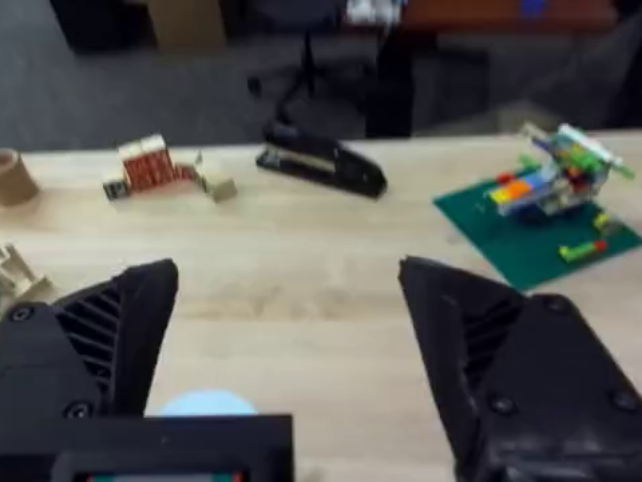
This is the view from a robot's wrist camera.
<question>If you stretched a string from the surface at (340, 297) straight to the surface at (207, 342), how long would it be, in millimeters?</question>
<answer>141 mm</answer>
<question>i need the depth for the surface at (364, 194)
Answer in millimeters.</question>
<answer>622 mm</answer>
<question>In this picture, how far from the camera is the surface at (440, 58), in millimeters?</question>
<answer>2743 mm</answer>
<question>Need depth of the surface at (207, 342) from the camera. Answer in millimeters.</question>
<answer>479 mm</answer>
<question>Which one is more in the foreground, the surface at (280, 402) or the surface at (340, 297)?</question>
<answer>The surface at (280, 402)</answer>
